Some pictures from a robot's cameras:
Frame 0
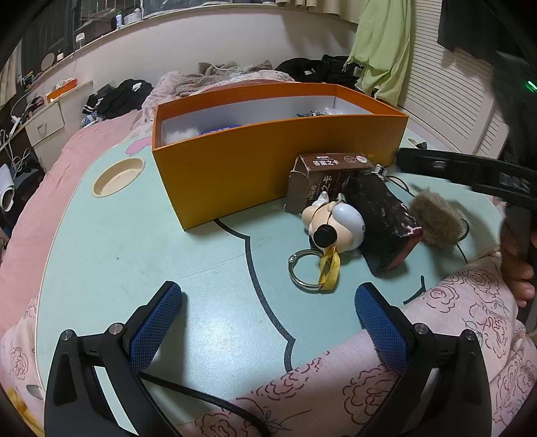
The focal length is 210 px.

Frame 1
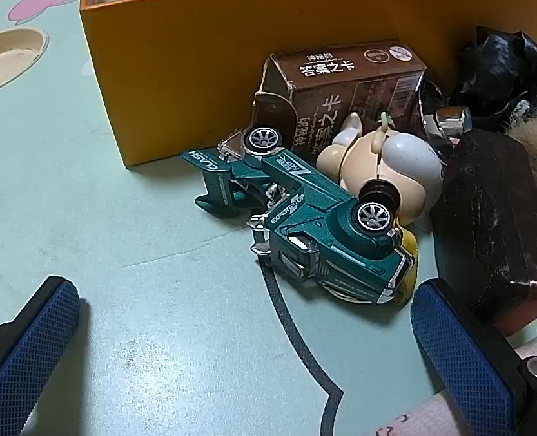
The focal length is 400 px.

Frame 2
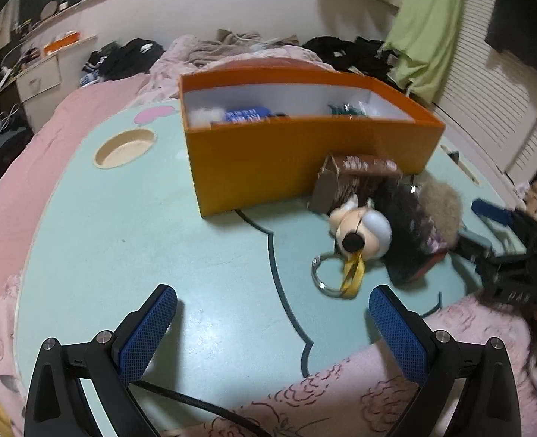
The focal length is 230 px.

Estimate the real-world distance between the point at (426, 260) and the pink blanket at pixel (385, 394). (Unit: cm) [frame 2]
7.6
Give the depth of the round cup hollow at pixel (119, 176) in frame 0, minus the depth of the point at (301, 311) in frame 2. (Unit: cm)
9.0
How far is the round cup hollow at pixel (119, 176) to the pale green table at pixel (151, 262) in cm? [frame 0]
16.0
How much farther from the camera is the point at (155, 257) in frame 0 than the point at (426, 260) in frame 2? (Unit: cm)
2.8
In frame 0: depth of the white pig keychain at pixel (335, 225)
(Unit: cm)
11.6
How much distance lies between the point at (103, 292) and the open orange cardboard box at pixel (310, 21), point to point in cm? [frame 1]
11.3
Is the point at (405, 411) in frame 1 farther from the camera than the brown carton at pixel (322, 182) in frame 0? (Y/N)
N
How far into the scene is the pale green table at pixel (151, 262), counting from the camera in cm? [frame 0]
13.2
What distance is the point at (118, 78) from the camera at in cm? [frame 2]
82.7
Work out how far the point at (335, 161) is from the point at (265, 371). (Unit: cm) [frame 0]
14.0
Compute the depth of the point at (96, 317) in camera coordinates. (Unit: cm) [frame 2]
10.2
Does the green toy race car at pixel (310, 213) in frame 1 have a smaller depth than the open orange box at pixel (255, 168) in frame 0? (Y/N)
Y
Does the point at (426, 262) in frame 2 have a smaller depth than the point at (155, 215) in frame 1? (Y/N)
Y
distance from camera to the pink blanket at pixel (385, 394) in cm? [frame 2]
7.4
